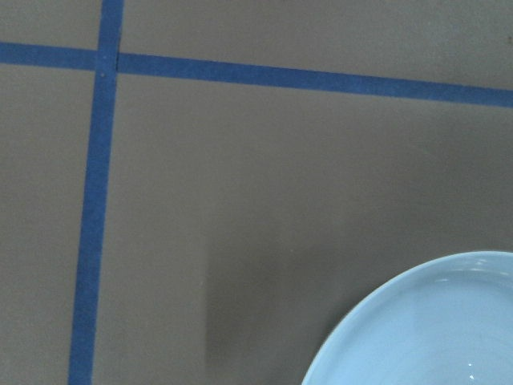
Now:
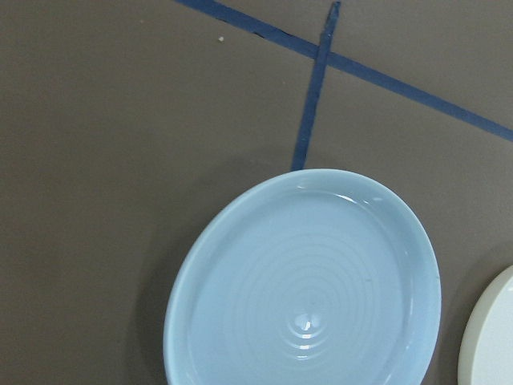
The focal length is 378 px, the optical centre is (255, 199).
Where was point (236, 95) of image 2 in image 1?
out of view
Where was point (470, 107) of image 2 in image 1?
out of view
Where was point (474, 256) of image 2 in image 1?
out of view
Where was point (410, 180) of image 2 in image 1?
out of view
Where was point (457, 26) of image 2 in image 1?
out of view
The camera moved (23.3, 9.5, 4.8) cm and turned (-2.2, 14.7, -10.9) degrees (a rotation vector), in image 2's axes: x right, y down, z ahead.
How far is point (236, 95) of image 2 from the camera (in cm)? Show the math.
Same point in image 1: out of view, so can't triangulate
Estimated depth ≈ 23.0 cm
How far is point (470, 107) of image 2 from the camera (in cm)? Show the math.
Same point in image 1: out of view, so can't triangulate
Estimated depth ≈ 30.3 cm
